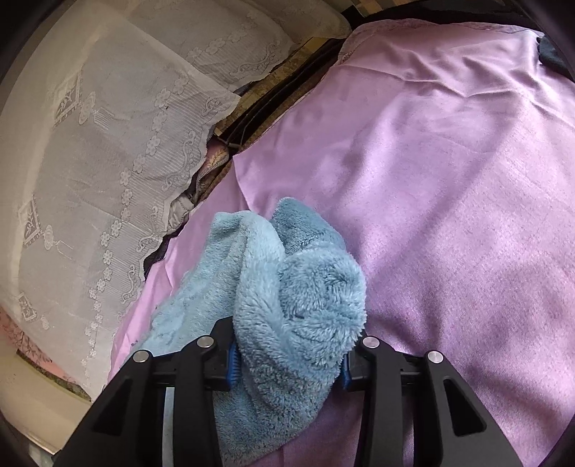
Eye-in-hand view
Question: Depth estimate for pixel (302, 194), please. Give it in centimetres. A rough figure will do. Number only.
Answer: 20

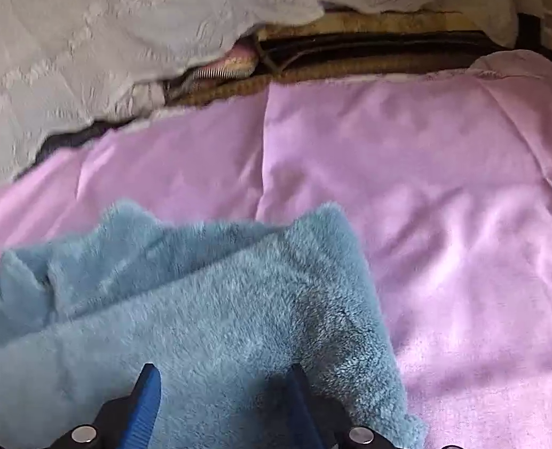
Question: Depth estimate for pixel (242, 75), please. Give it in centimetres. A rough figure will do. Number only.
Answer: 53

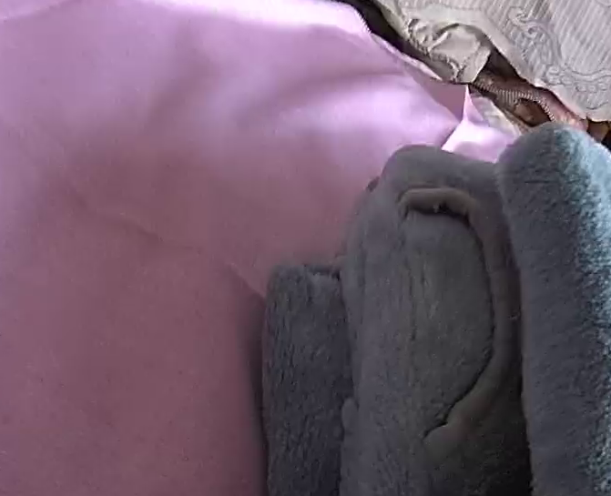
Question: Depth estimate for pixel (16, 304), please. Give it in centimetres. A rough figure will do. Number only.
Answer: 13

